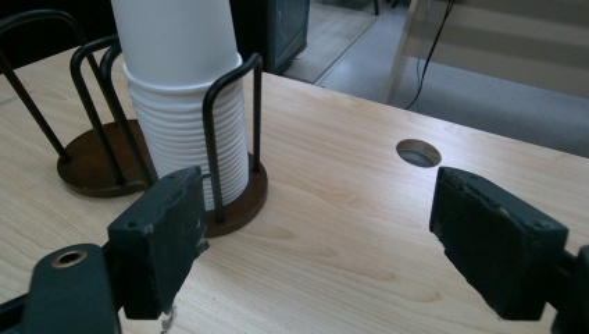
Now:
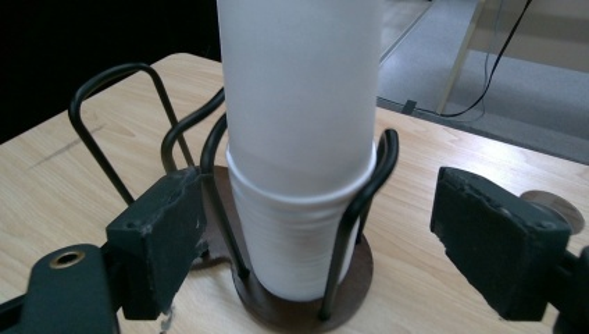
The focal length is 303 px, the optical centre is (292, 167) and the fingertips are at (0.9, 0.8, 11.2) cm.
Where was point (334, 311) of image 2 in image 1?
[228, 216]
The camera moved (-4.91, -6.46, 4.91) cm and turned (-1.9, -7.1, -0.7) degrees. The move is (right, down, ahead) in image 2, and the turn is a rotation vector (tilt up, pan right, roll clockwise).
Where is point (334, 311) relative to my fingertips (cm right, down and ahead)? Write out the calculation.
Match in image 1: (228, 216)
Lens distortion: small
With the camera's turn undone = (228, 216) rotated by (1.9, 7.1, 0.7) degrees = (266, 204)
Disparity in y = 204 - 311 = -107 px
Pixels from centre = 204 - 167 = 37 px
Depth = (focal length × move down - pixels from centre × move ahead) / disparity = (303 × (-6.46) - 37 × 4.91) / (-107) = (-1957.38 - 181.67) / (-107) = -2139.05 / (-107) = 20.0 cm
Right of the camera = (x - centre x) × depth / focal length = (334 - 292) × 20.0 / 303 = 2.8 cm
Down from the camera = (y - centre y) × depth / focal length = (311 - 167) × 20.0 / 303 = 9.5 cm
From the fingertips = (right, down, depth) - fingertips = (2.8, 9.5, 20.0) - (0.9, 0.8, 11.2) = (1.9, 8.7, 8.8) cm
Between the fingers? no
